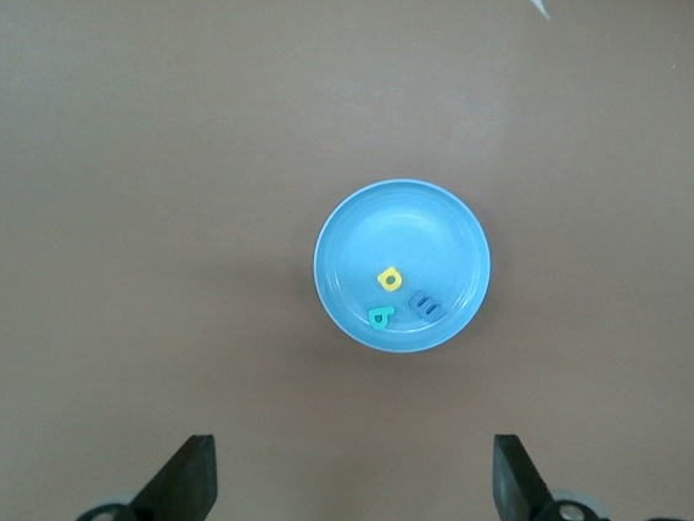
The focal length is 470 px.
Approach-axis distance from fingertips to the blue plate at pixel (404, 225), please.
(A) 38.4 cm
(B) 76.9 cm
(C) 19.1 cm
A
Find the left/right offset of the blue plate relative to the tips of the gripper.
(A) right 3.1 cm
(B) left 3.1 cm
A
